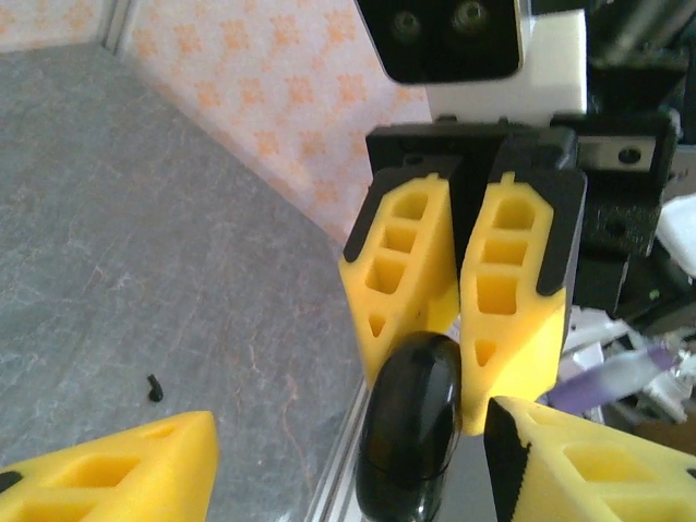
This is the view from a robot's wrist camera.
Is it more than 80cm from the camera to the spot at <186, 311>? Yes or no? no
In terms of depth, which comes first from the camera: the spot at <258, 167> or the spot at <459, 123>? the spot at <459, 123>
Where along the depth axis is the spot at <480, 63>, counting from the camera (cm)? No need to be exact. ~12cm
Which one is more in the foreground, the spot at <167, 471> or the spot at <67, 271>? the spot at <167, 471>
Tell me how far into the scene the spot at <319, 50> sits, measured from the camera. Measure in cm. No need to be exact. ~70cm
